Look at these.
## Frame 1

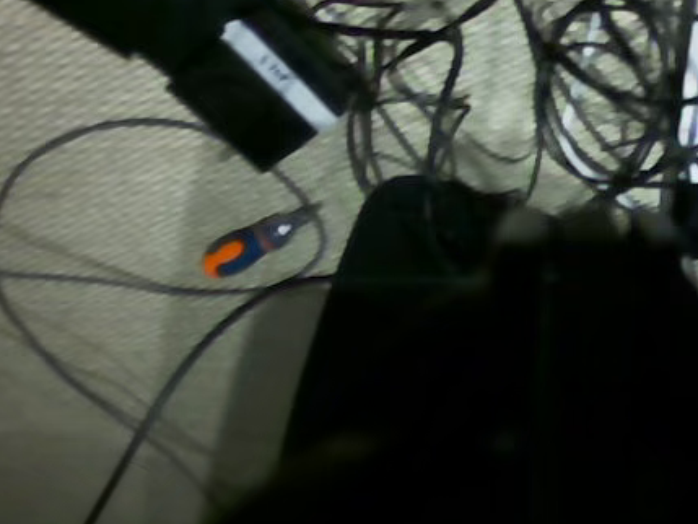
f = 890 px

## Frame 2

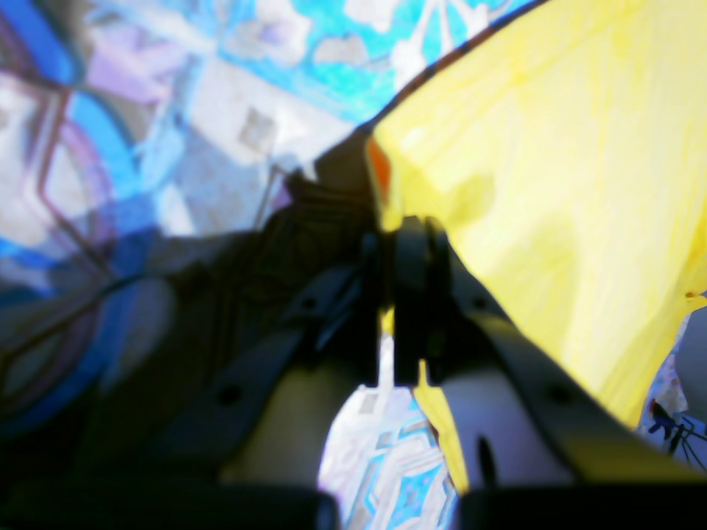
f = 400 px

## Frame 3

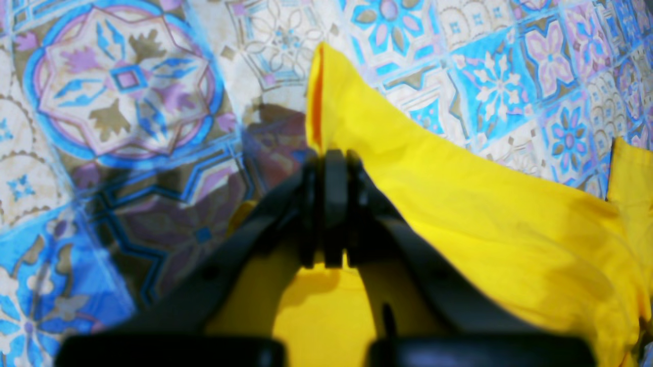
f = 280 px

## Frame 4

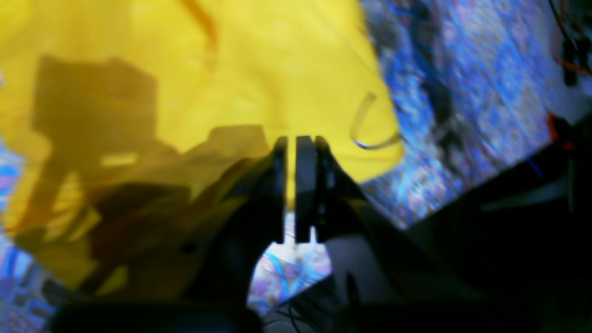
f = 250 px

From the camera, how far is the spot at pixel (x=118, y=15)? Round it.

0.14 m.

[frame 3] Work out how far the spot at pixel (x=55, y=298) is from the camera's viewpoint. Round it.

0.13 m.

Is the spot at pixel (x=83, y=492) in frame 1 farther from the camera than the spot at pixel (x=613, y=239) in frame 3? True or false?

True.

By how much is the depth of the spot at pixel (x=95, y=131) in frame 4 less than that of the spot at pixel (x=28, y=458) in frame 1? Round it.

0.73 m.

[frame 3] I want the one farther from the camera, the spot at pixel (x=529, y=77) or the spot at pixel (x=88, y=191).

The spot at pixel (x=529, y=77).

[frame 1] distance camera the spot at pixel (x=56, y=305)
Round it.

0.77 m.

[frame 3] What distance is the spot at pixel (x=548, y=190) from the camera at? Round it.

0.27 m.

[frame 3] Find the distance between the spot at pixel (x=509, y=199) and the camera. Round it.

0.24 m.

